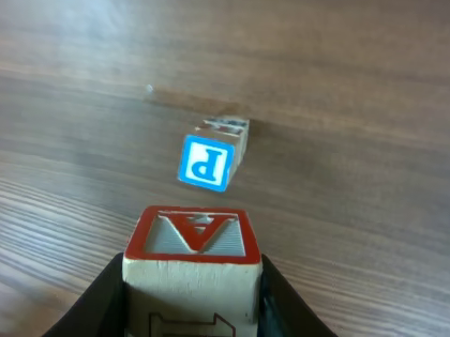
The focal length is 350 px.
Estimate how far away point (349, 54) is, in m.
0.285
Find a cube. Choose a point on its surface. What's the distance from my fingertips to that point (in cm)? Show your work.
Where the fingertips would meet: pixel (193, 271), depth ≈ 9.5 cm
Cube: pixel (191, 256), depth ≈ 7.7 cm
Ahead = object depth - fingertip depth = 7.7 - 9.5 = -1.8 cm
Right of the fingertips ≈ 0.0 cm
Down from the fingertips ≈ -1.0 cm
Total distance = sqrt(ahead^2 + right^2 + down^2) = sqrt((-1.8)^2 + 0.0^2 + (-1.0)^2) = 2.1 cm
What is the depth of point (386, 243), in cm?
30.5
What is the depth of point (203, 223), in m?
0.092
